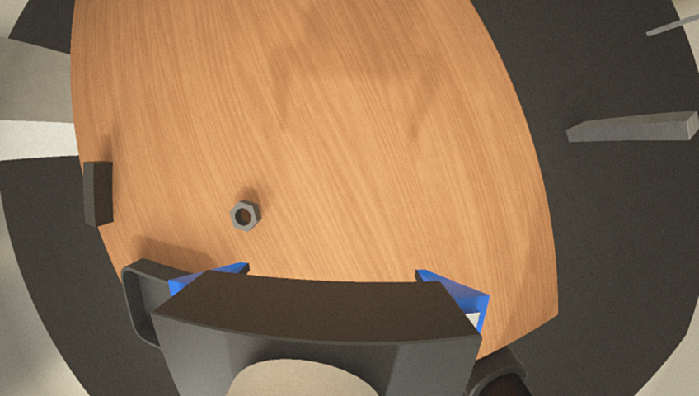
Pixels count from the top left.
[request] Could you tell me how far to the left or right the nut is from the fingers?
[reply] left 9.5 centimetres
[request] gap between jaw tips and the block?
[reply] roughly 31.0 centimetres
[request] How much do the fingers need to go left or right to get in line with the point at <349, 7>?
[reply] right 1.1 centimetres
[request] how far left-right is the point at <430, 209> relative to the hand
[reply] right 8.7 centimetres
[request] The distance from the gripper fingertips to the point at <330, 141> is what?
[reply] roughly 12.3 centimetres
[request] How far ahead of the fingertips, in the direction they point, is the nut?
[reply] roughly 8.6 centimetres
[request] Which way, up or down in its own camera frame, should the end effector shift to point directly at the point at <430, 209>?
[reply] up
